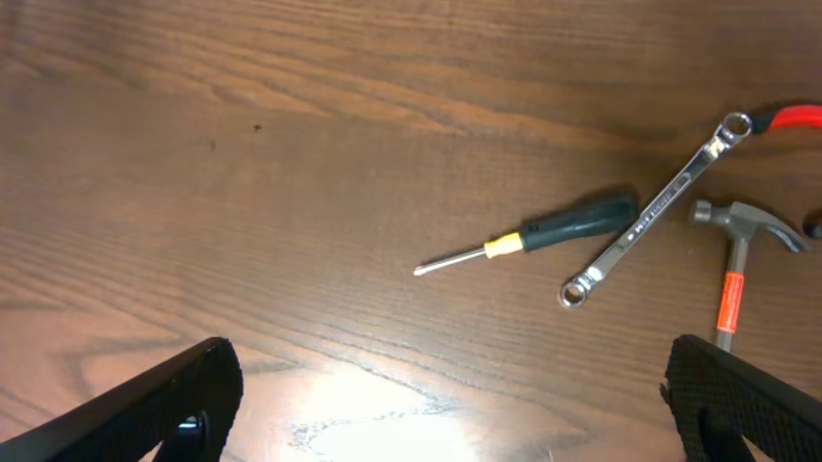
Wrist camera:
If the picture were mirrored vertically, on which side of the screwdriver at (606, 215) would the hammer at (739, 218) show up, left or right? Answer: right
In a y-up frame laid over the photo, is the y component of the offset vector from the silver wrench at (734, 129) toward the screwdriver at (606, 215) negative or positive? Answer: negative
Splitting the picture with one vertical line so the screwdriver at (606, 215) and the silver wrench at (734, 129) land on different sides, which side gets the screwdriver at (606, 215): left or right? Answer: left
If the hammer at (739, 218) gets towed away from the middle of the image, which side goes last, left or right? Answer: left
